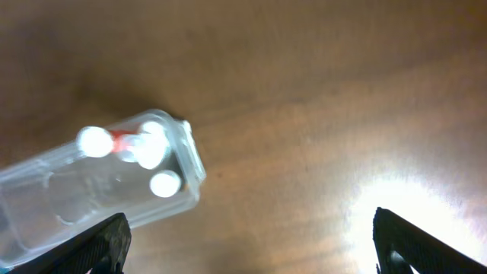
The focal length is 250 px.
<question>How close are the fingertips to the white cap at 166,180, distance-wise?
[A] 16.1 inches
[B] 4.8 inches
[C] 29.5 inches
[D] 8.8 inches</question>
<answer>[D]</answer>
